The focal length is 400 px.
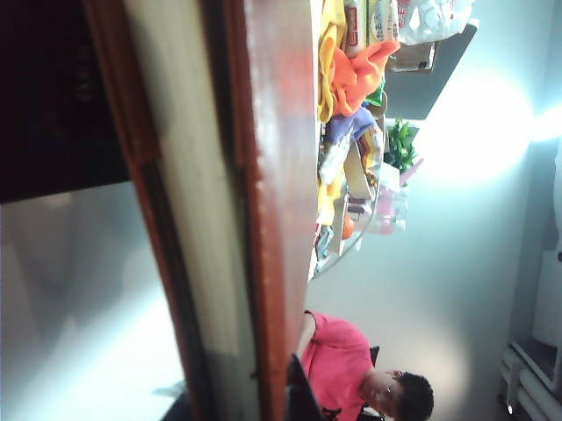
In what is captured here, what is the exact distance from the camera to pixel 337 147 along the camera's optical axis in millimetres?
910

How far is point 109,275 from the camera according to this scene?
0.695 feet

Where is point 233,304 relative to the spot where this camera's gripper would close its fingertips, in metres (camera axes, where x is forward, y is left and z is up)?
(-0.033, -0.001, 0.023)

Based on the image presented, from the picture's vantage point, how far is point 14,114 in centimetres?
11.9

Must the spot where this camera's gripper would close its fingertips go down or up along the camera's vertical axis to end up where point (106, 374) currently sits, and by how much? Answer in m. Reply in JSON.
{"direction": "down", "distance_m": 0.052}

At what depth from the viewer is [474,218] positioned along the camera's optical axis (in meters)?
4.311

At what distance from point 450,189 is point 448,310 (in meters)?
1.403

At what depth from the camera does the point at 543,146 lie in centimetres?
425.0

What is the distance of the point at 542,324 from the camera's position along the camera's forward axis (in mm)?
4689

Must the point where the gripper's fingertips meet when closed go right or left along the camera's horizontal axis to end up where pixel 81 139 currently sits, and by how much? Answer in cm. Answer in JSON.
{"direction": "left", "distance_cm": 6.7}

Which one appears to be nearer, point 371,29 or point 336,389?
point 371,29

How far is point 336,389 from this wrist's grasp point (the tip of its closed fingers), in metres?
1.826

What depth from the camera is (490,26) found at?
12.817 feet

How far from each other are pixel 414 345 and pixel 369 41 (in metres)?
4.463

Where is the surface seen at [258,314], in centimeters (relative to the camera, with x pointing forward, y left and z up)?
(6.4, 0.5, -1.6)

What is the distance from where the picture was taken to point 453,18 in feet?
2.884

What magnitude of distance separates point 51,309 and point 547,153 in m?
5.028

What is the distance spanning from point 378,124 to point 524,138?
12.773 ft

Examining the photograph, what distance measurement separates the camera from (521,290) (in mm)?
4615

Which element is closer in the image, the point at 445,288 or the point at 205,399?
the point at 205,399

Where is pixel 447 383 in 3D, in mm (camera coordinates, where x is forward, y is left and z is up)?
(4794, -1900, -2062)

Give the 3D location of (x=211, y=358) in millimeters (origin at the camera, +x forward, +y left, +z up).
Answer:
(66, 13, -24)

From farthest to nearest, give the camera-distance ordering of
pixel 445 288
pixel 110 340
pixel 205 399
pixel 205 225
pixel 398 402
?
pixel 445 288 > pixel 398 402 > pixel 110 340 > pixel 205 399 > pixel 205 225

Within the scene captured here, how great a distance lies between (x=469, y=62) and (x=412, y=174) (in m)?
3.077

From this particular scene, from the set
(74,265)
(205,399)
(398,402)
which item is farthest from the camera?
(398,402)

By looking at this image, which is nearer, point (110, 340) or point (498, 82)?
point (110, 340)
